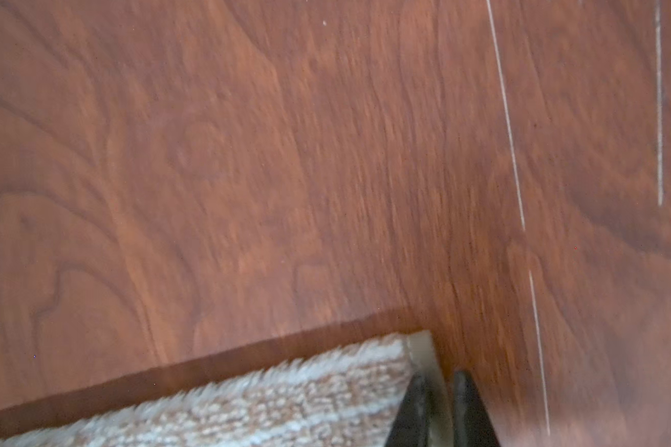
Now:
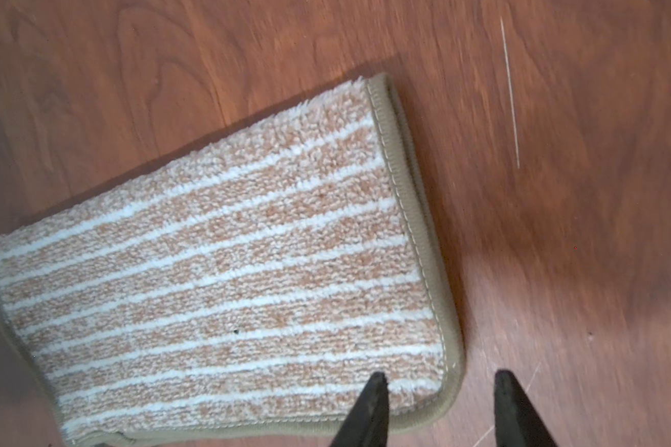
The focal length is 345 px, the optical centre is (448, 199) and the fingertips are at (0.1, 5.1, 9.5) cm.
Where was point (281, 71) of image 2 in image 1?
[246, 299]
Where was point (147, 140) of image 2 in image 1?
[26, 366]
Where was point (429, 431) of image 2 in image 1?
out of view
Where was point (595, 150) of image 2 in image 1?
[634, 421]
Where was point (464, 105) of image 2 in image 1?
[486, 360]
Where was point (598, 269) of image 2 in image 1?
out of view
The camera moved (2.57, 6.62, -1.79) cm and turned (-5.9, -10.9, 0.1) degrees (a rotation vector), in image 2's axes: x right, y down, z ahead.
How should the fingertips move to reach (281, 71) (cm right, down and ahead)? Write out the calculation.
Same point in image 1: (246, 299)
Lens distortion: small, but non-square pixels can throw off triangulation
Estimated depth ≈ 14.0 cm
Right of the camera ≈ -6.7 cm
Down from the camera ≈ -4.8 cm
Offset = (right, down, depth) - fingertips = (-6.7, -4.8, 14.0) - (0.1, 5.1, 9.5) = (-6.8, -9.9, 4.5) cm
Between the fingers? no
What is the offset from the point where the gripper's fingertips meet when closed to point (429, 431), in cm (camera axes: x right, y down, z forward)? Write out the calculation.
Same point in image 1: out of view, so can't triangulate
Estimated depth ≈ 14.6 cm
Right of the camera ≈ -0.8 cm
Down from the camera ≈ 9.2 cm
Offset = (right, down, depth) - fingertips = (-0.8, 9.2, 14.6) - (0.1, 5.1, 9.5) = (-0.9, 4.1, 5.1) cm
Between the fingers? no
